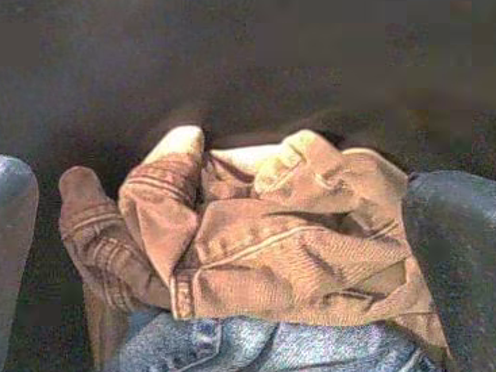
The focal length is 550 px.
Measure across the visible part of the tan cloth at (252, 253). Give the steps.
Physical span: about 8.0 cm
Endpoints: (246, 314), (265, 146)
Apparent span = sqrt((265 - 246)^2 + (314 - 146)^2) = 169 px
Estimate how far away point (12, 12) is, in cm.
22.1
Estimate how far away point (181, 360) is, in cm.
23.9
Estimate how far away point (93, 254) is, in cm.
27.0
